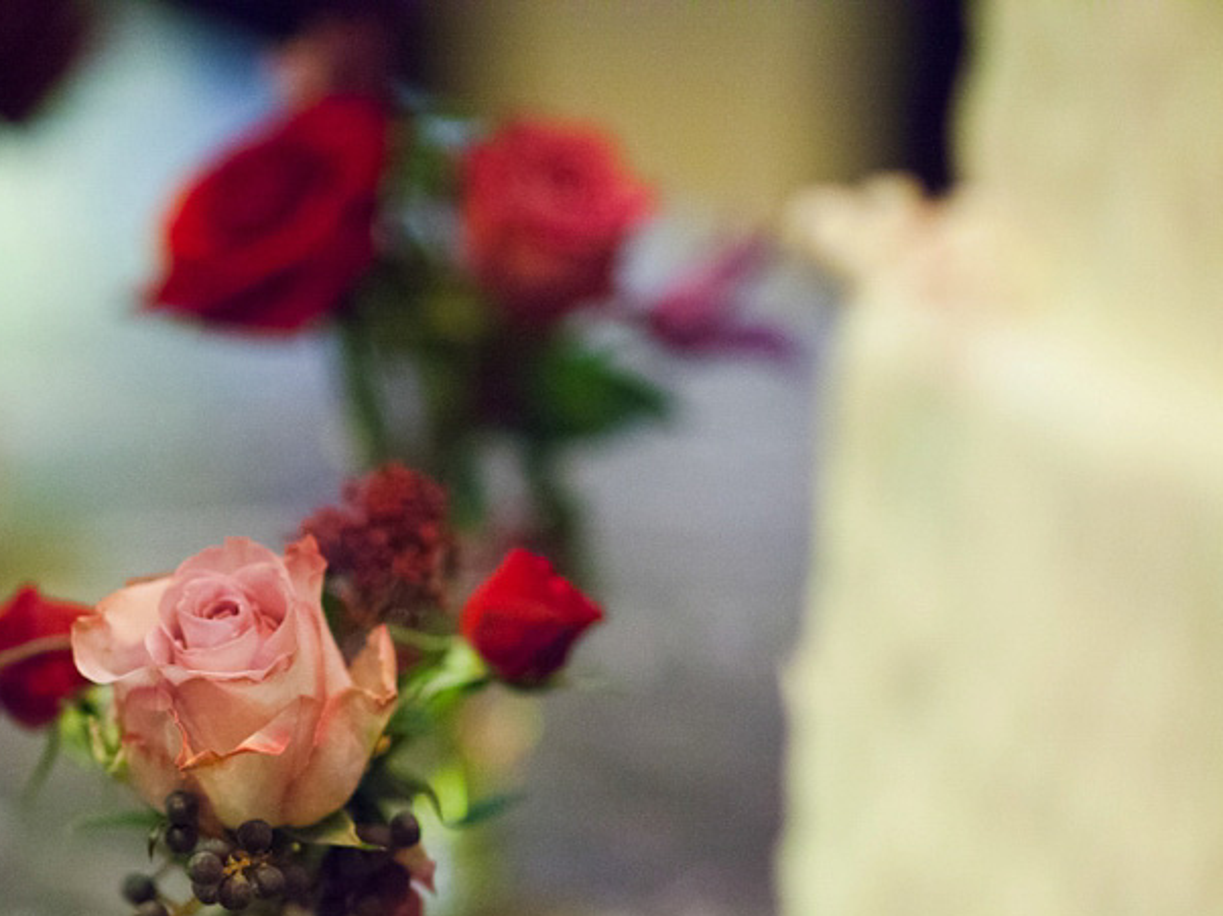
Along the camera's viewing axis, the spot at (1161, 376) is 66.8 cm out.
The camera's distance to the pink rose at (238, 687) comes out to 57.3 cm.
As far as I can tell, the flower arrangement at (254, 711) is 57.5 cm from the camera.
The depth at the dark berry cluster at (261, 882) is 58.2 cm.
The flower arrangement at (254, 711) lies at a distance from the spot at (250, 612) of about 1.8 cm.
